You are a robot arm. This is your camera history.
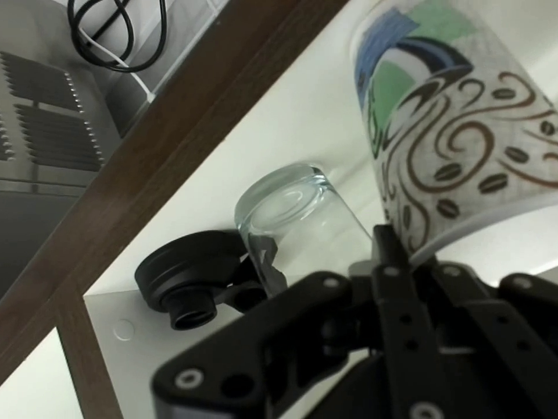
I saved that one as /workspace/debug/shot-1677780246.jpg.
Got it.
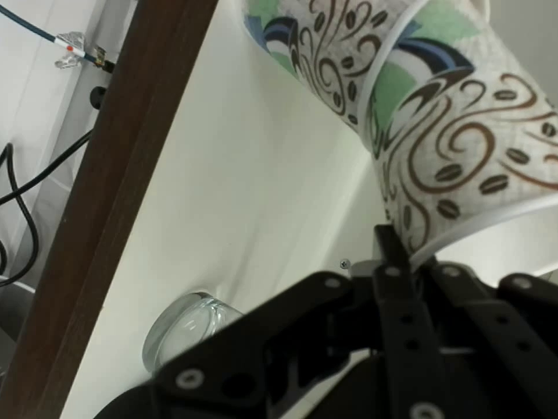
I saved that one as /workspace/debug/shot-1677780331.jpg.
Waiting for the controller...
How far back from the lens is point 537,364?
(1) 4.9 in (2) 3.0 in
(2) 3.0 in

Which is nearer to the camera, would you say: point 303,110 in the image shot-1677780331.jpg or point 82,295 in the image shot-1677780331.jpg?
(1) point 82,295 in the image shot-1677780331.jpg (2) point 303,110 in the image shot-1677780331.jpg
(1) point 82,295 in the image shot-1677780331.jpg

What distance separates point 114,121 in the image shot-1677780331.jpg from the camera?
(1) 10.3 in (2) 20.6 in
(1) 10.3 in

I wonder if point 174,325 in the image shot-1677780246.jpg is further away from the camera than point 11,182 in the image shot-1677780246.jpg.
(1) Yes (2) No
(2) No

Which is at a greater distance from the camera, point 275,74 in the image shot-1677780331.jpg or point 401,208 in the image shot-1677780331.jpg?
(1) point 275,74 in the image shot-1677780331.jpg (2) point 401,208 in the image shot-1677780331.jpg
(1) point 275,74 in the image shot-1677780331.jpg

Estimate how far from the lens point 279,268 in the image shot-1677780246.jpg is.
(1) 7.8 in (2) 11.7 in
(2) 11.7 in

